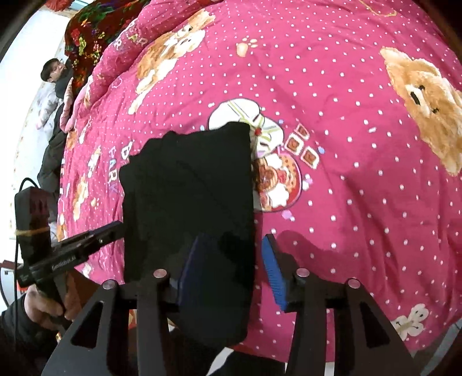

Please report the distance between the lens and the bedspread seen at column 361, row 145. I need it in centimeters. 10.2
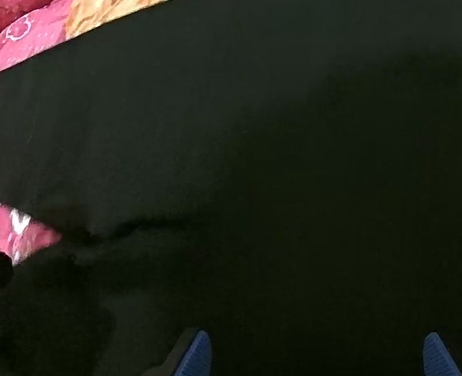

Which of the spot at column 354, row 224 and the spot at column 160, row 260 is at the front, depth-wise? spot at column 354, row 224
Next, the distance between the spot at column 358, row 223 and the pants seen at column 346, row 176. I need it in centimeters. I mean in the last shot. 2.4
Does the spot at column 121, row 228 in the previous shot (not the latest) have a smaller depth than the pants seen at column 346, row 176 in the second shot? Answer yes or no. No
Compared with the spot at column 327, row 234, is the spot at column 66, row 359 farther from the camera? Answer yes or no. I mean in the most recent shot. Yes
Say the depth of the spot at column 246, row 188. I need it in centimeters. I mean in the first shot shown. 15.2
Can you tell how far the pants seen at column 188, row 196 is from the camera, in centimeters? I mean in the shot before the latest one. 18.0
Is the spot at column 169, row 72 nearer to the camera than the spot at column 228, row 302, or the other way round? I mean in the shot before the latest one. spot at column 228, row 302
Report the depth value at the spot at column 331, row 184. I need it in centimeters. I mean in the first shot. 11.9
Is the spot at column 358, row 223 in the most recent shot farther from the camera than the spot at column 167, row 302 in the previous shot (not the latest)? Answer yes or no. Yes
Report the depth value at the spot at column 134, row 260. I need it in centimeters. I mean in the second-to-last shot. 21.6
